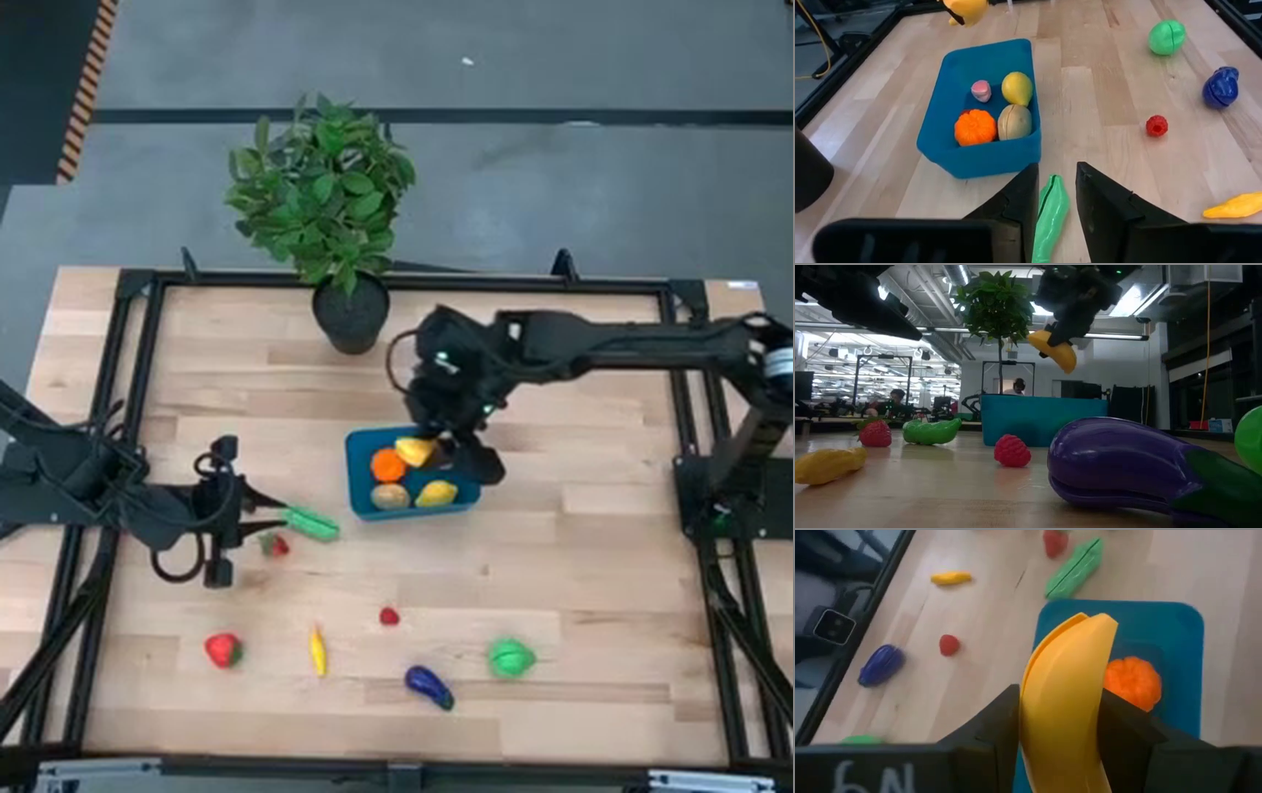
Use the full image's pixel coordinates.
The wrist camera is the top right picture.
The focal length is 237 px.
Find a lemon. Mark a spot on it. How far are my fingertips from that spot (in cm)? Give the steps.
Where the fingertips would meet: at (1052, 175), depth ~ 11.0 cm
Lemon: at (1017, 87), depth ~ 31.3 cm
Ahead = object depth - fingertip depth = 31.3 - 11.0 = 20.3 cm
Right of the fingertips ~ -2.8 cm
Down from the fingertips ~ -8.1 cm
Distance = sqrt(ahead**2 + right**2 + down**2) = sqrt(20.3**2 + (-2.8)**2 + (-8.1)**2) = 22.0 cm
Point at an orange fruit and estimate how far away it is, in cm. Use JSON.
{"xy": [976, 125], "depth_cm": 27.7}
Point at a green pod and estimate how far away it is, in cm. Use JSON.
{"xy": [1051, 212], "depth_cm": 20.7}
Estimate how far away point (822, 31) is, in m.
2.357
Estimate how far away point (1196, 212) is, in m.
0.216
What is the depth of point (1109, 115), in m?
0.307
